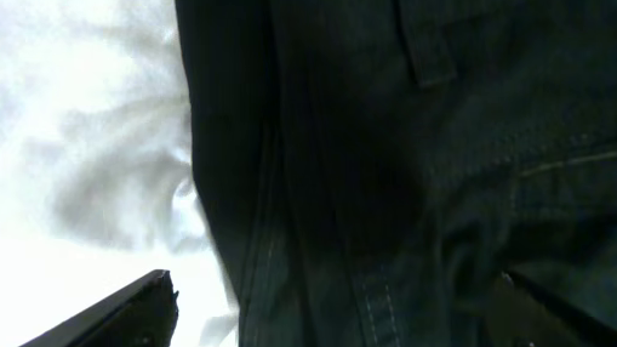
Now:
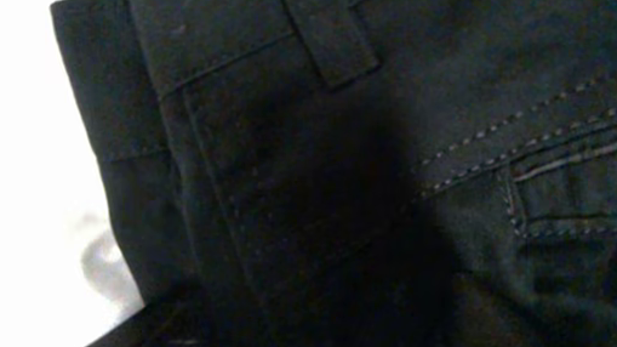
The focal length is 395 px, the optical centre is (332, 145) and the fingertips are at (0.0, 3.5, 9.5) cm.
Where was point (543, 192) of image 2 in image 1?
[536, 186]
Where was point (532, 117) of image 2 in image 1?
[540, 132]
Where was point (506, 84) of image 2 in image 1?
[530, 106]
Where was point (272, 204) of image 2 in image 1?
[367, 170]
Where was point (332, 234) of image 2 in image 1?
[403, 198]
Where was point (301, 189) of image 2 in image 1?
[390, 165]
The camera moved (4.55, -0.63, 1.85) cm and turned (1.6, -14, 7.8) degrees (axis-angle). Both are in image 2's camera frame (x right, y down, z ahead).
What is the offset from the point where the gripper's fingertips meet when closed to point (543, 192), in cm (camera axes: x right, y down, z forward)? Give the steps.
Match in image 1: (536, 186)
Lens distortion: small
Without the rotation = (536, 186) rotated by (-1.6, 14, -7.8) degrees = (685, 165)
Shift in x = 685 − 543 = 142 px
Pixels from centre = 685 − 332 = 353 px
Depth = (focal length × move right − pixels from centre × move ahead) ÷ shift = (395 × 4.55 − 353 × 1.85) ÷ 142 = (1797.25 − 653.05) ÷ 142 = 1144.2 ÷ 142 = 8.1 cm
Right of the camera = (x − centre x) × depth ÷ focal length = (543 − 332) × 8.1 ÷ 395 = 4.3 cm
Down from the camera = (y − centre y) × depth ÷ focal length = (192 − 145) × 8.1 ÷ 395 = 1.0 cm
Offset = (right, down, depth) − fingertips = (4.3, 1.0, 8.1) − (0.0, 3.5, 9.5) = (4.3, -2.5, -1.4) cm
Between the fingers? no
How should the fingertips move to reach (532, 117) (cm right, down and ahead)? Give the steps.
Match in image 1: (540, 132)
Lens distortion: small
Without the rotation = (540, 132) rotated by (-1.6, 14, -7.8) degrees = (680, 101)
Shift in x = 680 − 532 = 148 px
Pixels from centre = 680 − 332 = 348 px
Depth = (focal length × move right − pixels from centre × move ahead) ÷ shift = (395 × 4.55 − 348 × 1.85) ÷ 148 = (1797.25 − 643.8) ÷ 148 = 1153.45 ÷ 148 = 7.8 cm
Right of the camera = (x − centre x) × depth ÷ focal length = (532 − 332) × 7.8 ÷ 395 = 3.9 cm
Down from the camera = (y − centre y) × depth ÷ focal length = (117 − 145) × 7.8 ÷ 395 = -0.6 cm
Offset = (right, down, depth) − fingertips = (3.9, -0.6, 7.8) − (0.0, 3.5, 9.5) = (3.9, -4.1, -1.7) cm
Between the fingers? no
